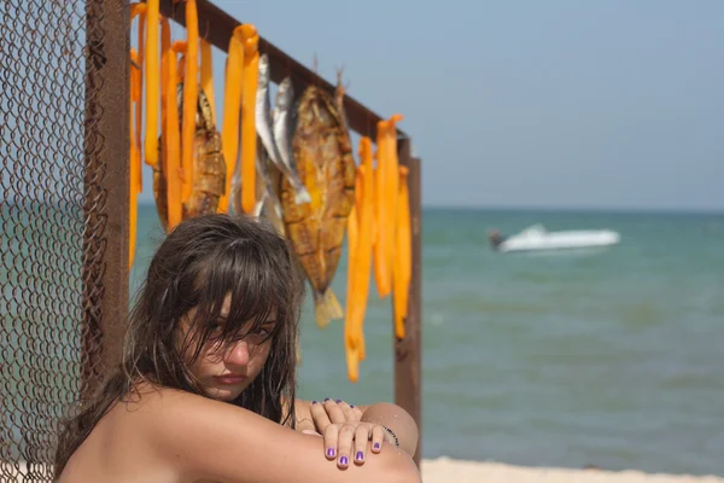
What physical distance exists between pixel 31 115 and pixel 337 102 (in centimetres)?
191

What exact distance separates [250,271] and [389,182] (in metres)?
2.71

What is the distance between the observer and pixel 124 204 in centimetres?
288

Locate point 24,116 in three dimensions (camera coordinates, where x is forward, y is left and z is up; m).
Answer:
(2.58, 0.84, 0.31)

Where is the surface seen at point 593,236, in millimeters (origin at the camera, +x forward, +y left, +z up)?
(41781, -9277, 218)

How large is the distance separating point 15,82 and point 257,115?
140 centimetres

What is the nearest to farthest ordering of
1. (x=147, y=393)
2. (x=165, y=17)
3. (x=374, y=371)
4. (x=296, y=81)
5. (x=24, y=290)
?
(x=147, y=393), (x=24, y=290), (x=165, y=17), (x=296, y=81), (x=374, y=371)

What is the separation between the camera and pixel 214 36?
368 cm

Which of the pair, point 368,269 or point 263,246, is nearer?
point 263,246

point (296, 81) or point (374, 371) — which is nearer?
point (296, 81)

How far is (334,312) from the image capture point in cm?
432

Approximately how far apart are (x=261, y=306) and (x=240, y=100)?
1.84 metres

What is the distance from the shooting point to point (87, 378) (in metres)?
2.82

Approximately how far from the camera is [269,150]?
3920 millimetres

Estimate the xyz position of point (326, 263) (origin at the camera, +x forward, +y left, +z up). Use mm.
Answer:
(4270, 146, -92)

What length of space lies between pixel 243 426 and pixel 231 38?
2.10 m

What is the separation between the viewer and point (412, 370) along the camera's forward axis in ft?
16.5

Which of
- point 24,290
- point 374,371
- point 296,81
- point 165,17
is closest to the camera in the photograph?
point 24,290

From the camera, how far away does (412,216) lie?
16.7 ft

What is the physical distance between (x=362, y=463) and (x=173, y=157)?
1.65m

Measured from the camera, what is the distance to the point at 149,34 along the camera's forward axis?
3.23 m

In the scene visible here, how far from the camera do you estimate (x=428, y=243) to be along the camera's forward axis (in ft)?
131

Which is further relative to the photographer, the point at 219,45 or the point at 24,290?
the point at 219,45
